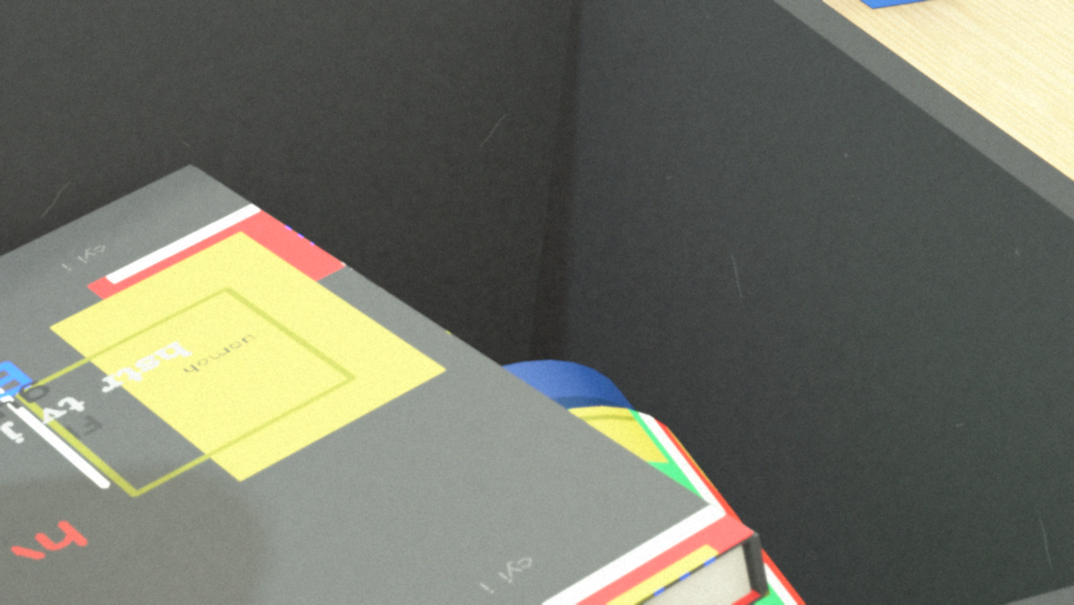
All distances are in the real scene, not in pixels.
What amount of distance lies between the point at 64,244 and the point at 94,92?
0.04m

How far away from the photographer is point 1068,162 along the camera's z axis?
272.9cm

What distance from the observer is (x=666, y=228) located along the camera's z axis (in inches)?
27.11

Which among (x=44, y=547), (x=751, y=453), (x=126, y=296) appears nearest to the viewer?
(x=44, y=547)

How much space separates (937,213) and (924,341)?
28mm

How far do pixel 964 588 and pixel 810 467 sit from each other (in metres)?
0.06

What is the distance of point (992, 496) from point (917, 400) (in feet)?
0.09

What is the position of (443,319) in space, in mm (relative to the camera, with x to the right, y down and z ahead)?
(-24, 4, 737)

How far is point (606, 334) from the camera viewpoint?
0.72m

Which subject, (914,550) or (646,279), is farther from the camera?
(646,279)

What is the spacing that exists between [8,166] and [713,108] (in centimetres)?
15.7

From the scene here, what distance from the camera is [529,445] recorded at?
527mm

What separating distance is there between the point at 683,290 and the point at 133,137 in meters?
0.13

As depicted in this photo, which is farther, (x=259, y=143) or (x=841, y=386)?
(x=259, y=143)

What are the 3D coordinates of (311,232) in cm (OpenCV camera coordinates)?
(-5.4, -1.7, 70.3)

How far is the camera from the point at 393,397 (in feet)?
1.80

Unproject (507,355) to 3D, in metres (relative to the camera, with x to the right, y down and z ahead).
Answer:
(-0.008, 0.013, 0.754)

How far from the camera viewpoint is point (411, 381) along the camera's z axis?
553mm

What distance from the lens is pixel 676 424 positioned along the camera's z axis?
0.70 metres

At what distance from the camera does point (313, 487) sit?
1.738 ft

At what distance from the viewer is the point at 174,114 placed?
0.67 metres

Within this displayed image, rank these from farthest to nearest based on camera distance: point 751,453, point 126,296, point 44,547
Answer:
point 751,453 > point 126,296 > point 44,547
